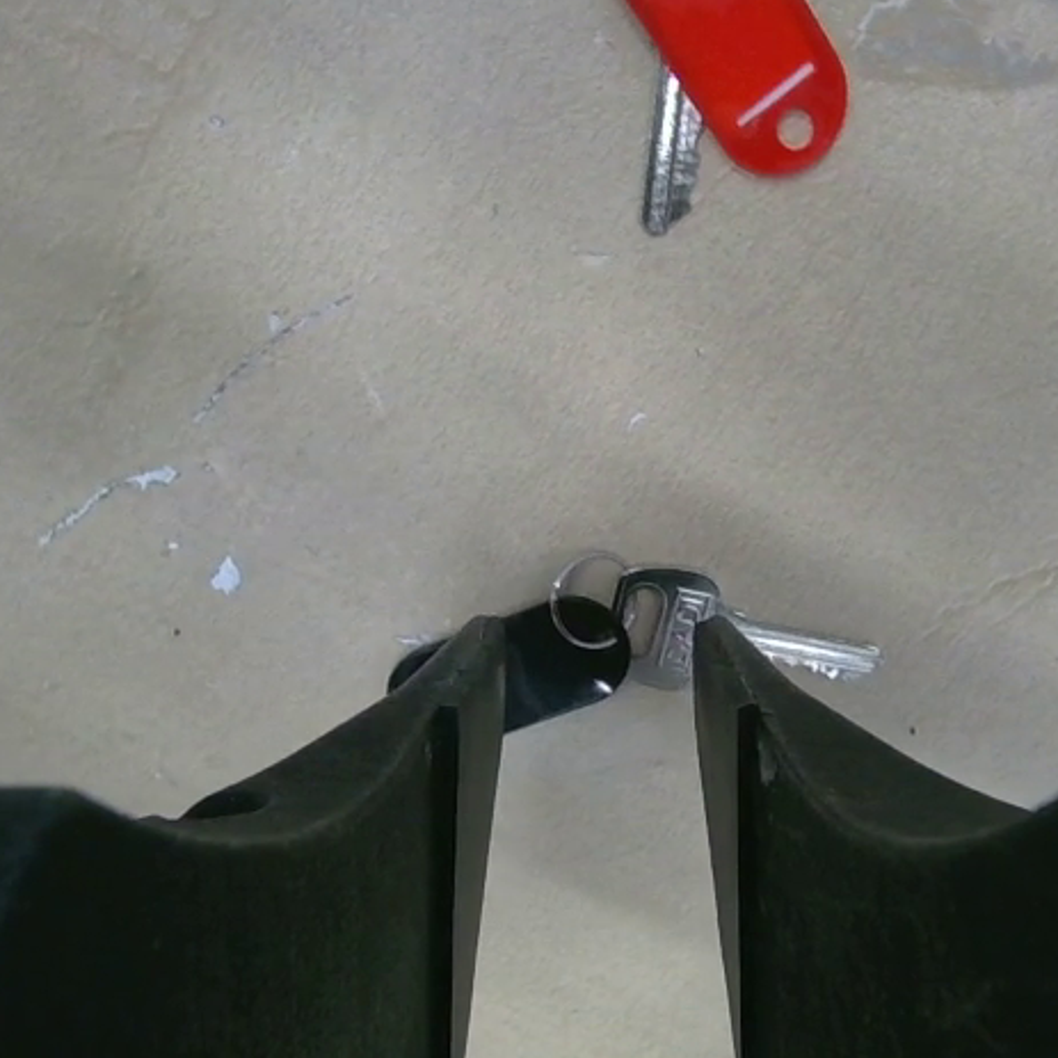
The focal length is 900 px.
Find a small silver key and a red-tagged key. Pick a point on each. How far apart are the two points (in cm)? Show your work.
Small silver key: pixel (672, 165), depth ≈ 14.5 cm
Red-tagged key: pixel (750, 51), depth ≈ 13.7 cm
Gap across the image ≈ 1.8 cm
Depth gap = 14.5 - 13.7 = 0.8 cm
Straight-line distance = √(gap across the image² + depth gap²) = √(1.8² + 0.8²) = 2.0 cm
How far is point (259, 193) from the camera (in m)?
0.146
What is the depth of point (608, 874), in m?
0.189
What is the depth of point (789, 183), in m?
0.146
